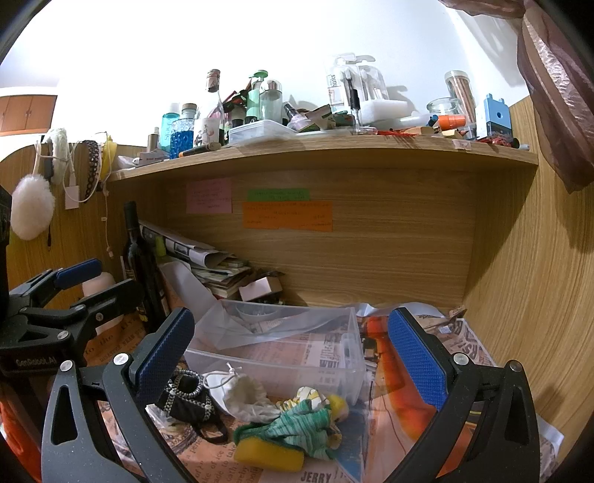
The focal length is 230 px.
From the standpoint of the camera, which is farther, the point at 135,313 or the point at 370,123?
the point at 135,313

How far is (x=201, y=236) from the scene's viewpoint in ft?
1.897

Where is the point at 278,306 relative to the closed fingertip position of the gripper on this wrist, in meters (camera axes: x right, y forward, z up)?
(-0.023, 0.277, -0.072)

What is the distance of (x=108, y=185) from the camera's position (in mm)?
382

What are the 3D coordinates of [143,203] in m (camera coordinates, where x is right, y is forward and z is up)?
(-0.389, 0.505, 0.112)

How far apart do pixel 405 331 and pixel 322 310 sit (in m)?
0.318

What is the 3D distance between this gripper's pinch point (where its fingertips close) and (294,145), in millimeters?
189

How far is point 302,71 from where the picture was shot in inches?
16.67

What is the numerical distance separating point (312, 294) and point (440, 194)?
35.7 cm

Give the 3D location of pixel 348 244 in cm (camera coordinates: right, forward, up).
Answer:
(11.8, 46.8, 0.5)

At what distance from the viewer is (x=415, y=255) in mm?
426

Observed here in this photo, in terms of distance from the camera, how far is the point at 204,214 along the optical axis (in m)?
0.560

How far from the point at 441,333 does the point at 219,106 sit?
2.058ft

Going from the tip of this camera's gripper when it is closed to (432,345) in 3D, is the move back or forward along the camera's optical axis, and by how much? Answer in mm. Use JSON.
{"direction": "back", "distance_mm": 57}

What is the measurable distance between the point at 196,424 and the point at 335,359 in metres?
0.250

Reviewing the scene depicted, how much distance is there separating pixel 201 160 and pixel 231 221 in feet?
0.863

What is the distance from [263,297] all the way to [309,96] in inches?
18.13

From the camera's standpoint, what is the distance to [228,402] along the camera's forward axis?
0.215 metres

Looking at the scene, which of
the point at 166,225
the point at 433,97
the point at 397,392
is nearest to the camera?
the point at 397,392

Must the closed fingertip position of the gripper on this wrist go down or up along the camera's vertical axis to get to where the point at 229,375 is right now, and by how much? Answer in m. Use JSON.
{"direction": "down", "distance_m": 0.120}

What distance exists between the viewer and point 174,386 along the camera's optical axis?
224mm

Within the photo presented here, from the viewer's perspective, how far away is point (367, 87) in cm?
34.4

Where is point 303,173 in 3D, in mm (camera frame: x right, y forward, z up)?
(25, 462, 152)

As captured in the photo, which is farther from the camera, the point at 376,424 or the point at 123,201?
the point at 123,201

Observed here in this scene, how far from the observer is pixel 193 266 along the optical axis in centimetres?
45.3

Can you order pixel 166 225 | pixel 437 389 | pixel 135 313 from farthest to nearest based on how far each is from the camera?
1. pixel 166 225
2. pixel 135 313
3. pixel 437 389

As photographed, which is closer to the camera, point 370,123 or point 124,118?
point 370,123
